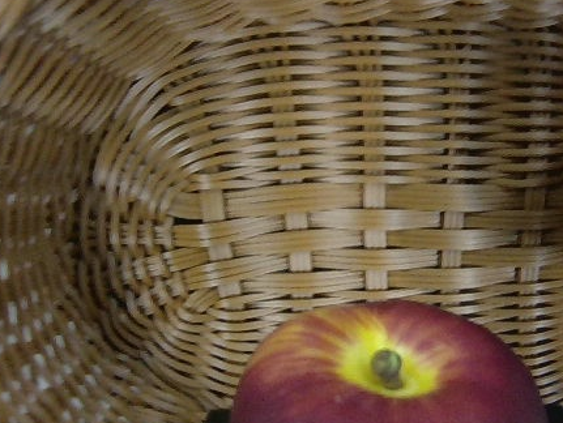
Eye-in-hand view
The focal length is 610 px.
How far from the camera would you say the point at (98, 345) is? About 245 millimetres.
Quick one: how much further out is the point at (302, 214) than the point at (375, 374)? About 102 millimetres.
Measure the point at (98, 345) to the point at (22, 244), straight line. About 51 millimetres.
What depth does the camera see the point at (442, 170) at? About 240 millimetres.
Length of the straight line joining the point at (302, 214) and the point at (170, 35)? About 82 millimetres.
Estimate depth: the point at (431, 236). About 244 millimetres.
